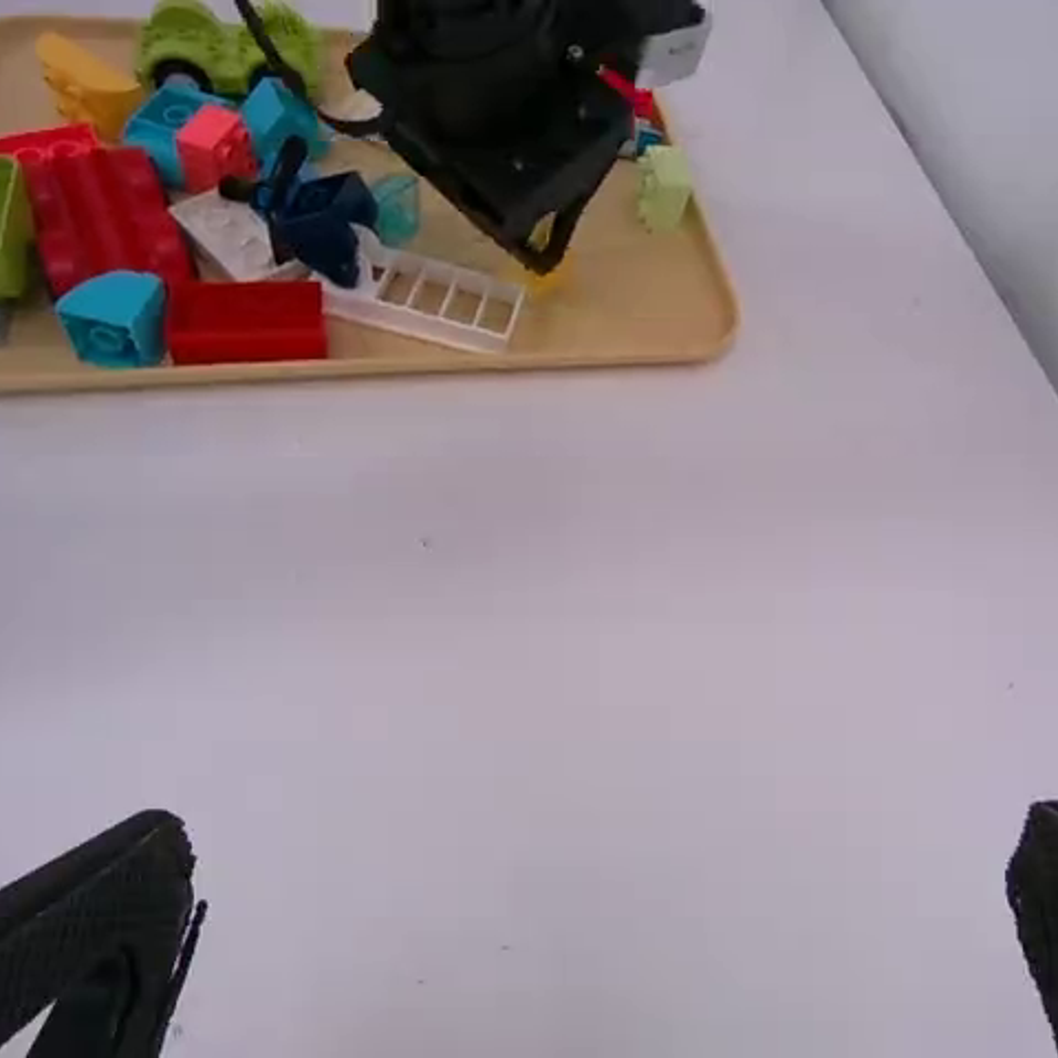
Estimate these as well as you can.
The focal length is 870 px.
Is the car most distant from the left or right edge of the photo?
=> right
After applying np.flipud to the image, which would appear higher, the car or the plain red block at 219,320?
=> the plain red block
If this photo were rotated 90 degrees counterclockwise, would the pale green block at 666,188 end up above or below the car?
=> above
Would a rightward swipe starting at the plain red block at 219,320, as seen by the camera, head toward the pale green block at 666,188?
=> yes
